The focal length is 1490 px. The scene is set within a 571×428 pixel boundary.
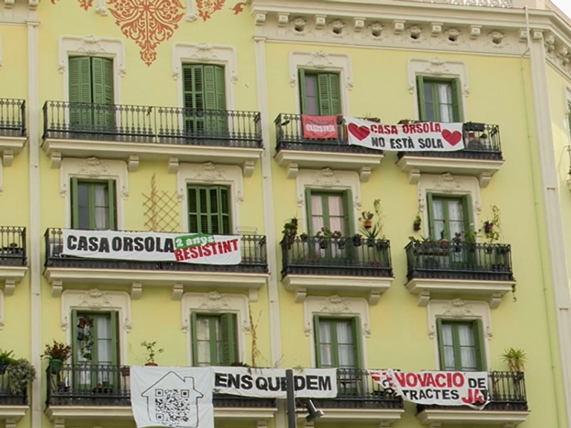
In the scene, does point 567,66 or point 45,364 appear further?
point 567,66

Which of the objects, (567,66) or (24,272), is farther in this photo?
(567,66)

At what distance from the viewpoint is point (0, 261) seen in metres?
35.9

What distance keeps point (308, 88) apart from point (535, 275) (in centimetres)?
788

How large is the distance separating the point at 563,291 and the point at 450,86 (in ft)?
21.3

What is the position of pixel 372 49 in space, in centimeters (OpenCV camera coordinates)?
(238, -452, 4088)

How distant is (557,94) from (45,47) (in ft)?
47.4

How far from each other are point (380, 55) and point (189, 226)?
747cm

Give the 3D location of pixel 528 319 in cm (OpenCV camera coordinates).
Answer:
(643, 280, 3936)

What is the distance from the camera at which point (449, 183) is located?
39899 millimetres

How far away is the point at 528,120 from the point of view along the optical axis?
41.4m

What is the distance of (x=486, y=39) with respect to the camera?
1648 inches

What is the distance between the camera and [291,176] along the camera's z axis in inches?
1528

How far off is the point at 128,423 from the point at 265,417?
131 inches

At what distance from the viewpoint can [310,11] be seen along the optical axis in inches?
1584

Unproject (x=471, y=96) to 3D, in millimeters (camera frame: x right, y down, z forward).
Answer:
(5122, -3254, 41158)

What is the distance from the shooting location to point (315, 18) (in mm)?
40325

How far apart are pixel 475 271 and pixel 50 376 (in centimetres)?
1125

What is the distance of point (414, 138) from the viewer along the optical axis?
129 ft

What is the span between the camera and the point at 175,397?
115 ft
